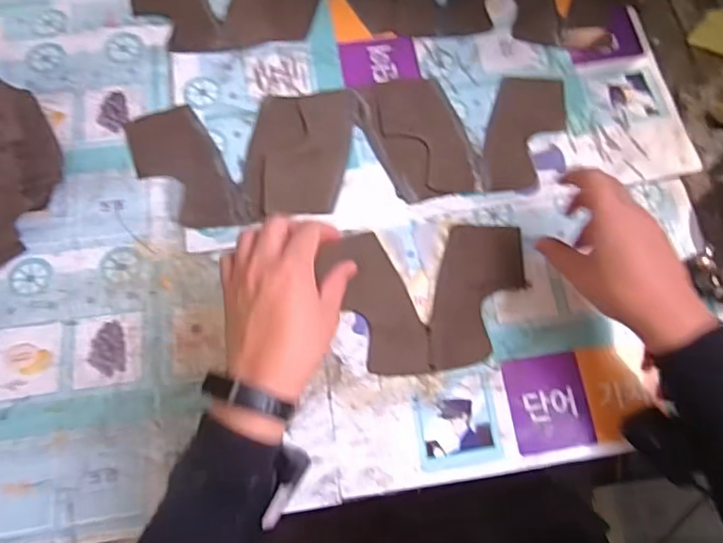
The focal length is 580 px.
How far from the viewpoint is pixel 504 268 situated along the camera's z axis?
550 mm

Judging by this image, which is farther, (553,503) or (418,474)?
(553,503)

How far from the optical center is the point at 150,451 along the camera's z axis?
51.4 centimetres

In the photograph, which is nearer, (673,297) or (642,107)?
(673,297)

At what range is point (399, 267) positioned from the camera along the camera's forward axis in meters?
0.56

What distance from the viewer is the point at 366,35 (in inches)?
26.15

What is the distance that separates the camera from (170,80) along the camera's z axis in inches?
25.59

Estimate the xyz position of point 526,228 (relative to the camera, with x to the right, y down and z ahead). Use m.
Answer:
(0.167, -0.043, 0.573)

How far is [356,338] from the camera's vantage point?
1.764ft

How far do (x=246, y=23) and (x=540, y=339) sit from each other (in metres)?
0.47

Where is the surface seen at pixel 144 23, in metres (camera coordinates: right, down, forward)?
(-0.237, -0.273, 0.687)

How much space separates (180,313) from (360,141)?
24.7 centimetres

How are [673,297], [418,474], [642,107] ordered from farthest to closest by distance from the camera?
[642,107] → [418,474] → [673,297]

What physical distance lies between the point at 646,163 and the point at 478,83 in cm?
19.7

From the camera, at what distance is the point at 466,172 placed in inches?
23.30

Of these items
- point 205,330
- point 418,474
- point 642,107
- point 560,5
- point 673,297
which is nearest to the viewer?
point 673,297

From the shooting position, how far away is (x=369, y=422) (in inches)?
20.07

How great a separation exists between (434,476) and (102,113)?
1.626 feet

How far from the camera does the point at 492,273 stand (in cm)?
54.8

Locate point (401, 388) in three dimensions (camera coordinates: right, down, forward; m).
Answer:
(0.038, 0.105, 0.518)

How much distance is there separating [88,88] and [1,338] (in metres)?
0.27

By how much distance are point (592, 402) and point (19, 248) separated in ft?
1.80

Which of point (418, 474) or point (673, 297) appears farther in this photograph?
point (418, 474)
